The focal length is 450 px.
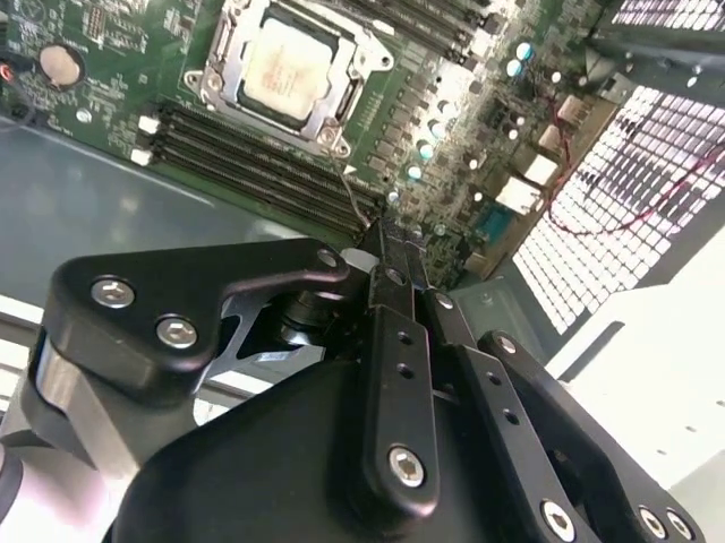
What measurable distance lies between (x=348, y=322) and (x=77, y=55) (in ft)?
0.782

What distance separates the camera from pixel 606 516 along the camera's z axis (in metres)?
0.078

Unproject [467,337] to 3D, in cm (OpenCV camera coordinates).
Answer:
(2.6, 1.7, 11.1)

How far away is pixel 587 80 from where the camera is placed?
0.257m

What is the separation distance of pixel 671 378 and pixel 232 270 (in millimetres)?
461

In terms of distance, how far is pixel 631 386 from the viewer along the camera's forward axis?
1.369ft

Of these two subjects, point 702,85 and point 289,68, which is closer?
point 702,85

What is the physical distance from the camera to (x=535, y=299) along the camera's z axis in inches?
9.43

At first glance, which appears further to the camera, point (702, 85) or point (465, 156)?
point (465, 156)

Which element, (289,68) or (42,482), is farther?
(42,482)

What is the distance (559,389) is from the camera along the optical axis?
4.13 inches

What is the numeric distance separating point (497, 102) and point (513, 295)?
0.113 m

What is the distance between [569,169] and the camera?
0.250 m

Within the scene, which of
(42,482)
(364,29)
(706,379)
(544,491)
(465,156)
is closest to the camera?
(544,491)

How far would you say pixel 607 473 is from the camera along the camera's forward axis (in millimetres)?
84

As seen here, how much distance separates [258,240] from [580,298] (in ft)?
0.606

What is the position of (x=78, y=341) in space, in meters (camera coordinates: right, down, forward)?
(-0.041, 0.011, 0.065)

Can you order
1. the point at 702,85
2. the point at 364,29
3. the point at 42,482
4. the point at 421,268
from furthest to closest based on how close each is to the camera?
the point at 42,482
the point at 364,29
the point at 702,85
the point at 421,268

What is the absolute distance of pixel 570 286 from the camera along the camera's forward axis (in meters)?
0.217

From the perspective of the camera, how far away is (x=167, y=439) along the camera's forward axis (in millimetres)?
65

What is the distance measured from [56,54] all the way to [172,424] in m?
0.259

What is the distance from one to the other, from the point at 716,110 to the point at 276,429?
0.208 metres

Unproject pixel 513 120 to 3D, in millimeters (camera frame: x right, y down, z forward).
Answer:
(91, -88, 265)
